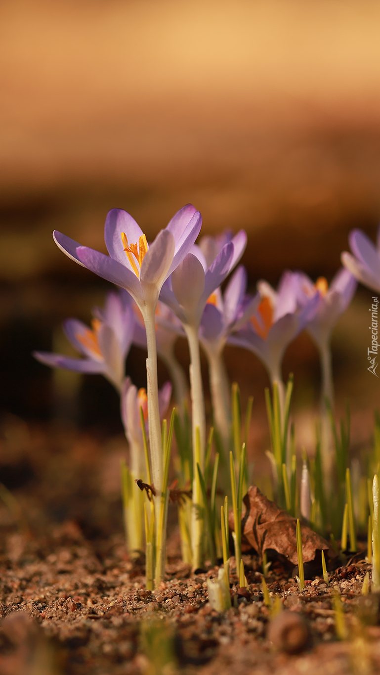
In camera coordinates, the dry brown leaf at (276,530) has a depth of 22 cm.
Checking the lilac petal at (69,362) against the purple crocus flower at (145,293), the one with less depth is the purple crocus flower.
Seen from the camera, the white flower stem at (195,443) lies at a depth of 22 cm.
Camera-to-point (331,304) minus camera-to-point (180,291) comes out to 5 cm.
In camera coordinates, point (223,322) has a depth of 23 cm.
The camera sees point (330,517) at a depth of 25 cm.
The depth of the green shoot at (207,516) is 22 cm.
